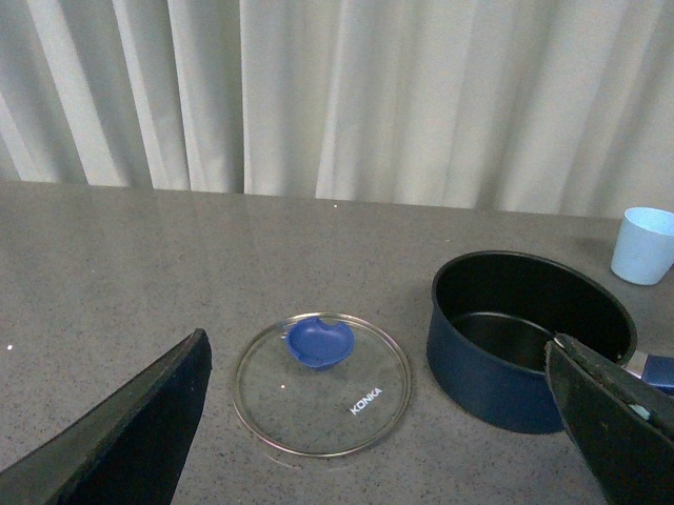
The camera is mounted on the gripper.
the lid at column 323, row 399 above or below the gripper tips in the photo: below
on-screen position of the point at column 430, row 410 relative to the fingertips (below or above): below
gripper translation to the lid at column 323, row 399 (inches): left 0.8, down 9.1, forward 7.4
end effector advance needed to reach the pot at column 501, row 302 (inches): 12.1
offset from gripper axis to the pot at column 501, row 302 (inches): right 7.0, down 8.2
